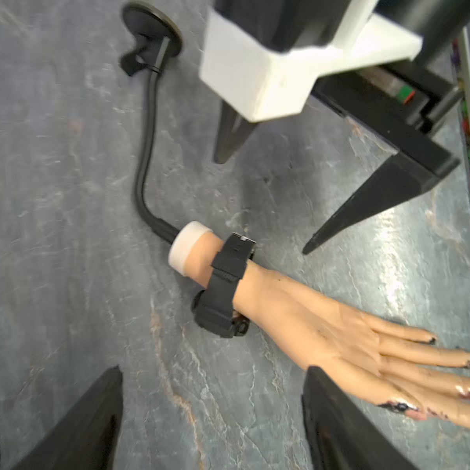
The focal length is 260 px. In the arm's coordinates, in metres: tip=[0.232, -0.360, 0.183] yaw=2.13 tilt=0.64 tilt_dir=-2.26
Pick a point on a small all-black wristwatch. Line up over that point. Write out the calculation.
Small all-black wristwatch: at (217, 317)
Going straight down, the gripper lands at: (244, 317)
Gap right in the picture ≈ -0.020 m
Gap up in the picture ≈ 0.003 m
Picture right, in the arm's axes = (cos(yaw), sin(yaw)) = (cos(2.13), sin(2.13)) = (-0.531, 0.848)
Picture up, in the arm's axes = (-sin(yaw), cos(yaw)) = (-0.848, -0.531)
Move = gap right * picture right + gap up * picture up = -0.020 * (-0.531, 0.848) + 0.003 * (-0.848, -0.531) = (0.008, -0.019) m
Target = tip + move = (0.232, -0.360) + (0.008, -0.019) = (0.240, -0.379) m
Length of the move = sqrt(0.008^2 + (-0.019)^2) = 0.021 m
Lined up to begin with (within 0.02 m)? 0.021 >= 0.02, so no
